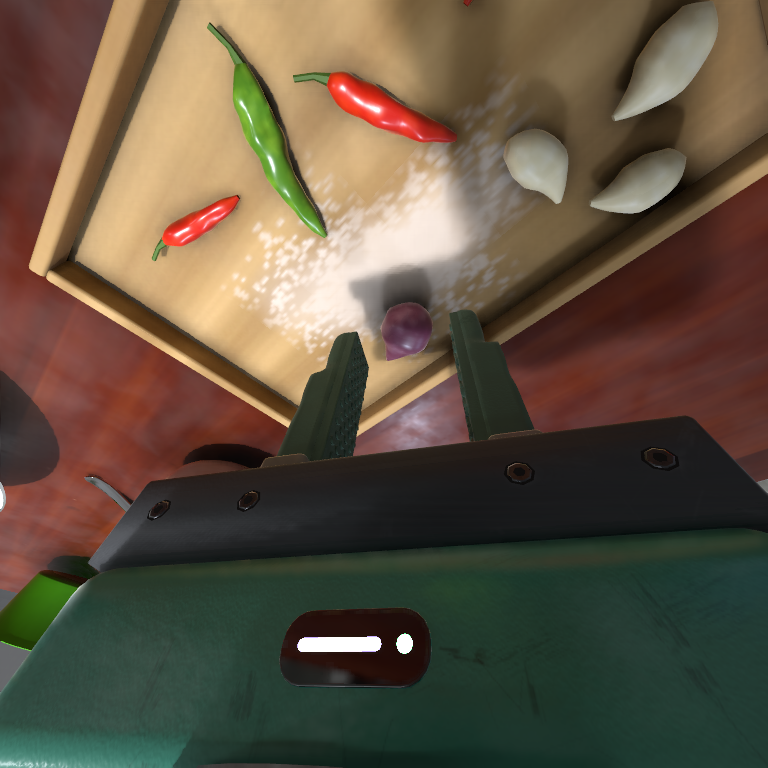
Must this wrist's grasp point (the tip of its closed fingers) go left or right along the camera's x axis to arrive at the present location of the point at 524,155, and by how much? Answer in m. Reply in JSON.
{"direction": "right", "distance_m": 0.039}

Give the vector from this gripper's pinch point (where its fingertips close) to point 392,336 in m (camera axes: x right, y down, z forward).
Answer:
(-0.006, -0.004, 0.013)

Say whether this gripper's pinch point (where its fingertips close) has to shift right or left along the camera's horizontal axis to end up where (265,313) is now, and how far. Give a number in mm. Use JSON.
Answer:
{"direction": "left", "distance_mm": 72}

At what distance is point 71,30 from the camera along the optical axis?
0.119m

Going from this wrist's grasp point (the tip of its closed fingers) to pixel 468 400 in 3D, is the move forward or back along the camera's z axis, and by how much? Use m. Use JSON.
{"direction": "back", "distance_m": 0.056}

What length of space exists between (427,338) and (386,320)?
22 mm

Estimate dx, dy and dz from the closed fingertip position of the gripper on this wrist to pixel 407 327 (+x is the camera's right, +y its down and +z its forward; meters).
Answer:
(0.001, -0.008, 0.009)

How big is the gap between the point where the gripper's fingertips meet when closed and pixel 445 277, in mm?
40

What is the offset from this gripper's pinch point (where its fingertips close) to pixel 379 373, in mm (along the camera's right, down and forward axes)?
(-13, 12, 54)

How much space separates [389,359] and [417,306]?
0.033m

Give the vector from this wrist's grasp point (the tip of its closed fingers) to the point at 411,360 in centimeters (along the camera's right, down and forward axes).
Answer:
(0.6, 0.5, 4.6)

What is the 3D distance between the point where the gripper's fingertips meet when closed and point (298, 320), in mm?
66

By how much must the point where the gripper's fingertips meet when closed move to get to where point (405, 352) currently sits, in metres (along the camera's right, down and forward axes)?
(0.001, 0.003, 0.020)

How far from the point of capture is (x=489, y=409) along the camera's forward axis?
0.089 metres

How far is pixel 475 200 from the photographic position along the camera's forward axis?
142 mm

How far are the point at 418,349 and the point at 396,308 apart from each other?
2.2cm

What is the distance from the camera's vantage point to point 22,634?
362 millimetres

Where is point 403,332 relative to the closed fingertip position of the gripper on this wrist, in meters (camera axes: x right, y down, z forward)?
(-0.001, -0.006, 0.010)

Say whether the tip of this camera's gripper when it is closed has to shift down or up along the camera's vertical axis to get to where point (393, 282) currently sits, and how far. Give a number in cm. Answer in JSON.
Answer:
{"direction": "up", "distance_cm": 3.1}

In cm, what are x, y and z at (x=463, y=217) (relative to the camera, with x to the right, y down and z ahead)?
(3.4, -7.1, 14.7)
